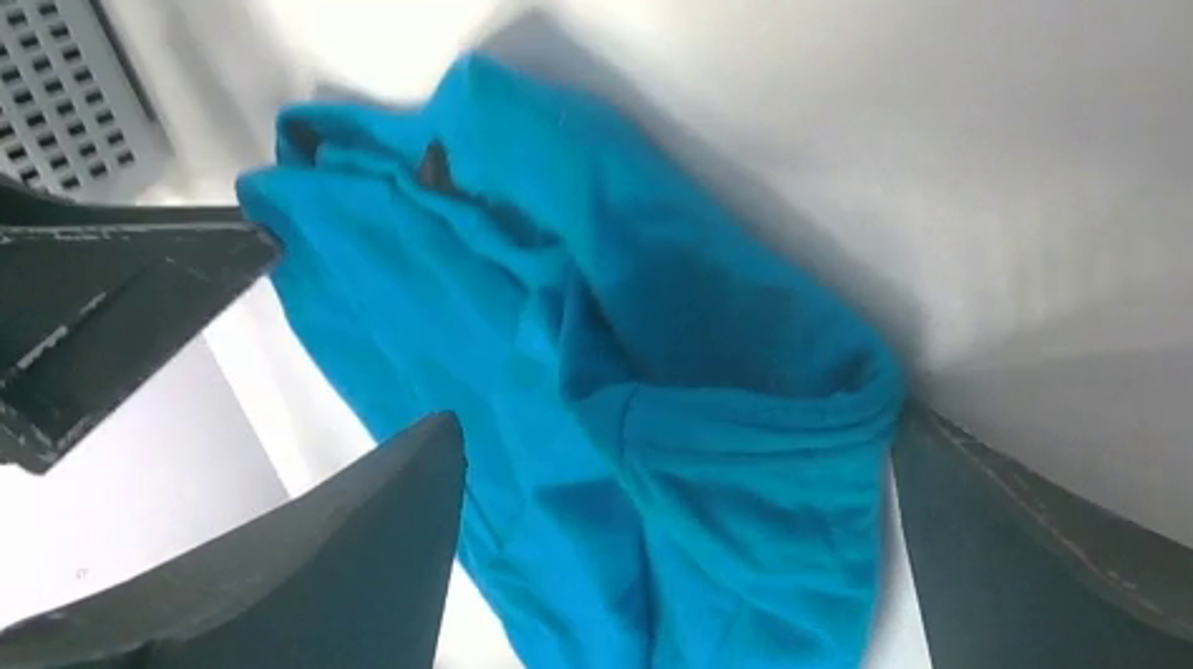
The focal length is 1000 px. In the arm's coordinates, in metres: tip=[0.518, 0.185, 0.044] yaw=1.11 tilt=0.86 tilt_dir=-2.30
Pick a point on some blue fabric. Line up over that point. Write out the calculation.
Blue fabric: at (675, 408)
Going straight down, the gripper lands at: (814, 349)
Offset right in the picture ≈ -0.014 m
Offset up in the picture ≈ -0.010 m
Picture right, in the arm's axes = (cos(yaw), sin(yaw)) = (cos(1.11), sin(1.11)) = (0.445, 0.896)
Picture up, in the arm's axes = (-sin(yaw), cos(yaw)) = (-0.896, 0.445)
Move = offset right · picture right + offset up · picture up = -0.014 · (0.445, 0.896) + (-0.010) · (-0.896, 0.445) = (0.003, -0.017) m
Target = tip + move = (0.518, 0.185) + (0.003, -0.017) = (0.521, 0.168) m
Length of the move = √(0.003² + (-0.017)²) = 0.017 m
Already lined up (within 0.02 m)? 0.017 < 0.02, so yes
